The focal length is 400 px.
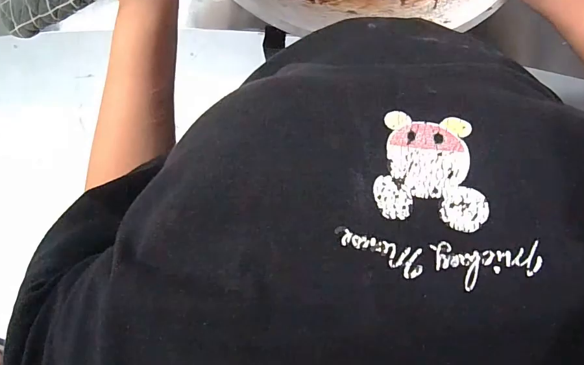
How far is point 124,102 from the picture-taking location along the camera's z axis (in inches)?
11.18

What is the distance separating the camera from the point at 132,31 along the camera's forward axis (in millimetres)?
256

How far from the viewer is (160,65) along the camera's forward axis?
279 mm

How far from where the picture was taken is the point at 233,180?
148mm

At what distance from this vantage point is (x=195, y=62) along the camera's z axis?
1.279m

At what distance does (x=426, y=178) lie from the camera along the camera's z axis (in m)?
0.144

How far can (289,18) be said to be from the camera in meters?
0.306

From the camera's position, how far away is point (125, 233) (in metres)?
0.163
